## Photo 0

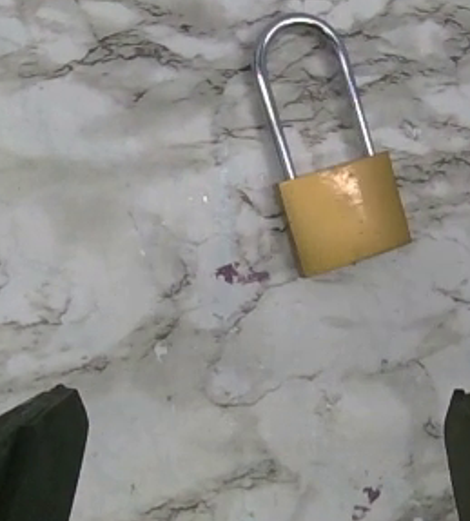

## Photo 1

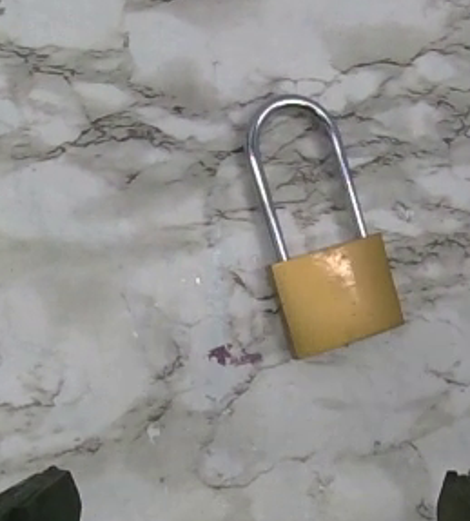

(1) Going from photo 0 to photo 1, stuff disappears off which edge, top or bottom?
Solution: Bottom.
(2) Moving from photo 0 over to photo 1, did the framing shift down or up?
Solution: Up.
